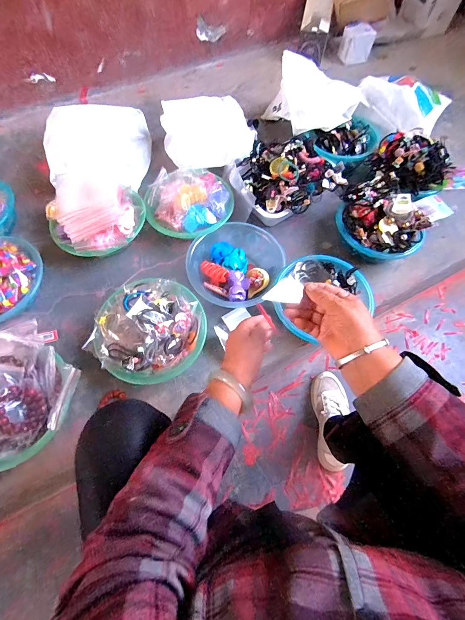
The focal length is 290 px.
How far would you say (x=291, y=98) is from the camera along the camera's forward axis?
0.886m

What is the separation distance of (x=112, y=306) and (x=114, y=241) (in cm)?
18.8

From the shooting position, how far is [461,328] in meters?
0.920

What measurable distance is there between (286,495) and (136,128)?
116.9 centimetres

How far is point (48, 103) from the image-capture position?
1067 millimetres

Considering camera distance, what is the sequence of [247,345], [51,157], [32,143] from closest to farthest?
[247,345] < [51,157] < [32,143]

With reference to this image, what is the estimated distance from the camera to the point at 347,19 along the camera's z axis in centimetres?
115.9

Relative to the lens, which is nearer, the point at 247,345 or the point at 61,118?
the point at 247,345

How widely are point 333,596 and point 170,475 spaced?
0.174 meters

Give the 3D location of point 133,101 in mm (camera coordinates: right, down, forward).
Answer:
(-407, -853, 1178)

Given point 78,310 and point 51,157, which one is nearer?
point 78,310

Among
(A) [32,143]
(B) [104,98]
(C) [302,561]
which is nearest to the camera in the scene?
(C) [302,561]

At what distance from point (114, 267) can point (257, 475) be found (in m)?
0.666

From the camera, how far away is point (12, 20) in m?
0.859

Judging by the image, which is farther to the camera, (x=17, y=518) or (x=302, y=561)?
(x=17, y=518)

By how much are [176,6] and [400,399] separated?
1.445 meters

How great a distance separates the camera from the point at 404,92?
0.898 meters

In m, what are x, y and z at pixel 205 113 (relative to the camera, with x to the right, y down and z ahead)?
(-0.087, -0.632, 0.924)

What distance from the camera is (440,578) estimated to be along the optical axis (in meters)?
0.235

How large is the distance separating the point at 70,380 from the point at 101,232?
35.8 cm

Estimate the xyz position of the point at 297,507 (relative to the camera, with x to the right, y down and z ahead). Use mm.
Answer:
(162, 488, 712)

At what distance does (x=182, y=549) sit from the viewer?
0.931ft

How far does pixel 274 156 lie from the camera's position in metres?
0.777
